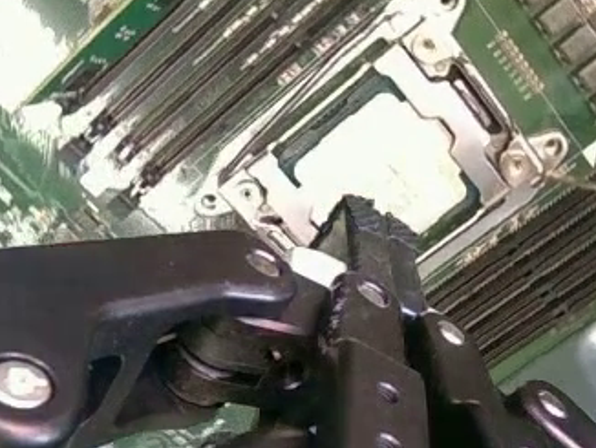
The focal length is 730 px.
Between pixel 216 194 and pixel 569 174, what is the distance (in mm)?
112

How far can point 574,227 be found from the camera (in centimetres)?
23.6

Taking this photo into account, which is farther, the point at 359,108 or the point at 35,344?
the point at 359,108

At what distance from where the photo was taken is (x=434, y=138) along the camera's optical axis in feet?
0.723

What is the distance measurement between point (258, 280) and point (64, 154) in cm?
13.0

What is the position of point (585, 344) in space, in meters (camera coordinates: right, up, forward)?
(0.100, -0.042, 0.247)

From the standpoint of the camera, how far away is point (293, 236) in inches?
9.19

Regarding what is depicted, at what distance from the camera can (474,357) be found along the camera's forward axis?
0.121m

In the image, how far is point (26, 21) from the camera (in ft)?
0.709

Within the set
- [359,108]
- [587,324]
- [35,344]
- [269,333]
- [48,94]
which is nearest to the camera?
[35,344]

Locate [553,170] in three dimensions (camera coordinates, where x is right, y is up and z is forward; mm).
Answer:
(81, 17, 230)

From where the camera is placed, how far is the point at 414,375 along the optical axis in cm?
9.8

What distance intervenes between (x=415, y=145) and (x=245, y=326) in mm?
130

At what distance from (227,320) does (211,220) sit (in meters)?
0.136

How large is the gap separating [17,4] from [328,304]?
0.149 metres

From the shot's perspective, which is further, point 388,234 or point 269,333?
point 388,234

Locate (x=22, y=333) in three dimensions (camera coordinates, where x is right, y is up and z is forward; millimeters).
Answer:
(-28, -11, 75)

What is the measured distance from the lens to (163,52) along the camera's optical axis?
8.46 inches

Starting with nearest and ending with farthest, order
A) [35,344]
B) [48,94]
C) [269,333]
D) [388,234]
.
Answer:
[35,344] < [269,333] < [388,234] < [48,94]

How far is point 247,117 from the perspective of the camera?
22.4 cm

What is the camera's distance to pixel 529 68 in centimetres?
21.9

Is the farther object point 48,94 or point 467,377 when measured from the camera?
point 48,94

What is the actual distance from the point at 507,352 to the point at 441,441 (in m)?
0.161
